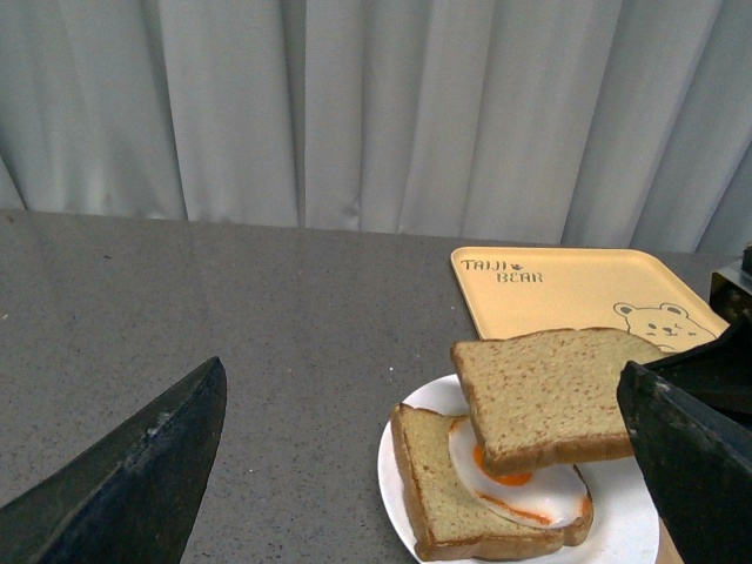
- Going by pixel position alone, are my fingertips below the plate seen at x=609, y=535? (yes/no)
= no
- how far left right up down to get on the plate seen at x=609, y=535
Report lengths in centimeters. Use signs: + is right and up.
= (+15.1, -24.0)
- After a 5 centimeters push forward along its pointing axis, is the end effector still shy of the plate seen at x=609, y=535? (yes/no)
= yes
